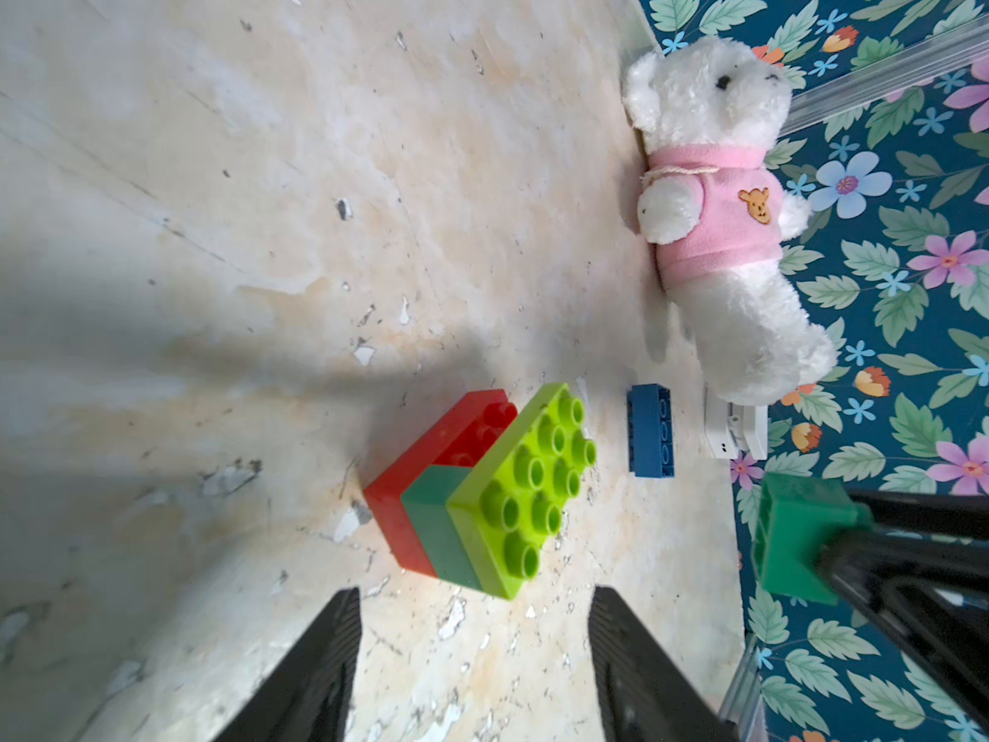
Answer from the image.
The arm's lateral step to align the jaws with the blue brick located at (648, 400) is 12.5 cm to the right.
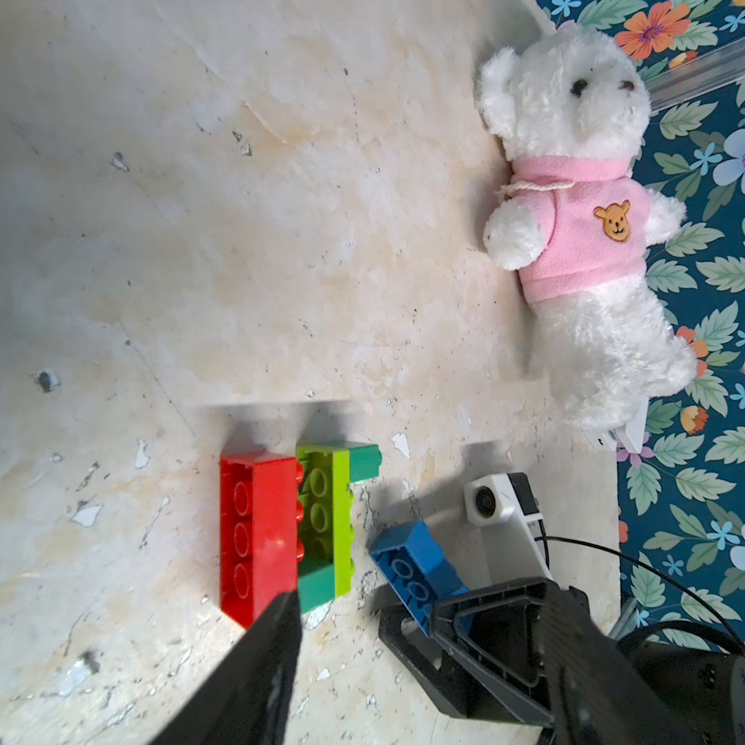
The arm's lateral step to align the jaws with the blue brick located at (406, 552) is 1.3 cm to the left.
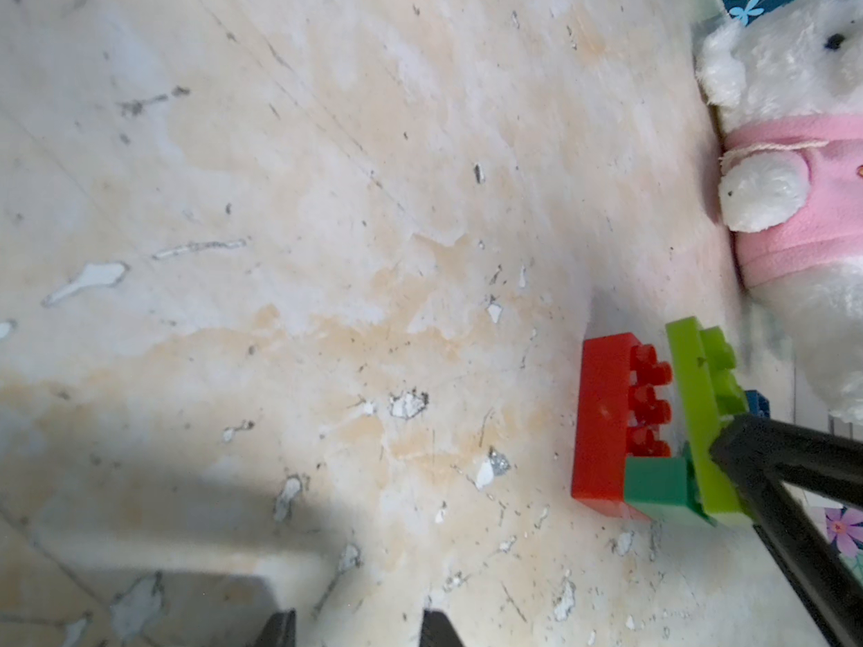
The arm's lateral step to align the jaws with the red lego brick located at (623, 411) is 9.8 cm to the right.
